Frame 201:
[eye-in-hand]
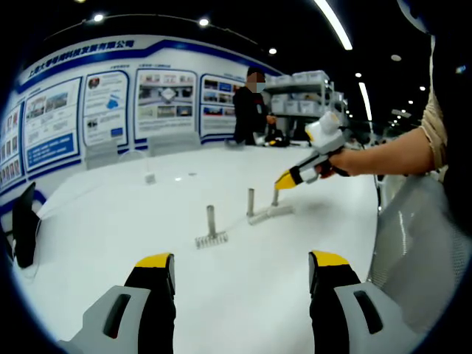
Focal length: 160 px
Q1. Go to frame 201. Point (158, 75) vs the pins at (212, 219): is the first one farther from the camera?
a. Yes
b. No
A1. a

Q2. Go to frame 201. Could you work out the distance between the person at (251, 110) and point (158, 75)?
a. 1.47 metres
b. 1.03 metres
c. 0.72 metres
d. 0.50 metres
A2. a

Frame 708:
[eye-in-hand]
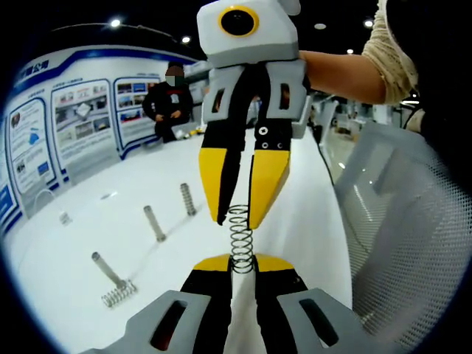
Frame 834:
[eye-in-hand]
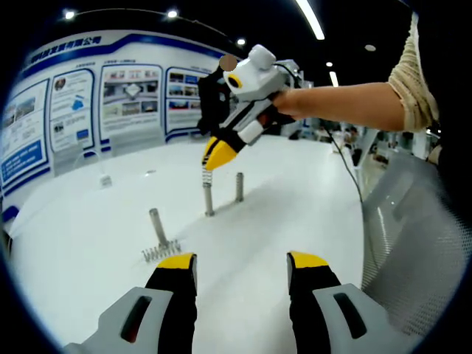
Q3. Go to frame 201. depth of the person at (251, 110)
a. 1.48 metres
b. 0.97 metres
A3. a

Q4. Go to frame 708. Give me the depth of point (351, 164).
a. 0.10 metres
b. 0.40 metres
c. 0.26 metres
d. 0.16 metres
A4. c

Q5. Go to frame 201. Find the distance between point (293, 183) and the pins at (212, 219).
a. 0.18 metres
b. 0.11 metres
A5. a

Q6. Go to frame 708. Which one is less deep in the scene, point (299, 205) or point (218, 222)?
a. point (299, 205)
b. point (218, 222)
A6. b

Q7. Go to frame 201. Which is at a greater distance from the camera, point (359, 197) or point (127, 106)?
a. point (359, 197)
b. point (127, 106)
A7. b

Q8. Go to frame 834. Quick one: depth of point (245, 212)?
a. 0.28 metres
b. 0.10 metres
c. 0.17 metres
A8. a

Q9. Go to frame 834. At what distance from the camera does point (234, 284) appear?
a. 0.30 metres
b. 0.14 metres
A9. b

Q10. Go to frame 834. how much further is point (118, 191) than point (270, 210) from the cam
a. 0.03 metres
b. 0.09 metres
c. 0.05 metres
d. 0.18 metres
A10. c

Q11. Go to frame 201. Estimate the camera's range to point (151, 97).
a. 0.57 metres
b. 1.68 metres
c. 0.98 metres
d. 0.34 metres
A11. b

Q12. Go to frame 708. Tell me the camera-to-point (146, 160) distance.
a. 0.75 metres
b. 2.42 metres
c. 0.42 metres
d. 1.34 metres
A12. a

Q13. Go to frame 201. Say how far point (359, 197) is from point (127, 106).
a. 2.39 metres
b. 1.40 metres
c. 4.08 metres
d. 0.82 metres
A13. a

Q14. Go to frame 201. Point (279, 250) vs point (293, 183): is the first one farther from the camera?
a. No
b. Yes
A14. a

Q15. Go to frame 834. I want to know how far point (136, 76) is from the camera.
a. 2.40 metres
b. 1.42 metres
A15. b

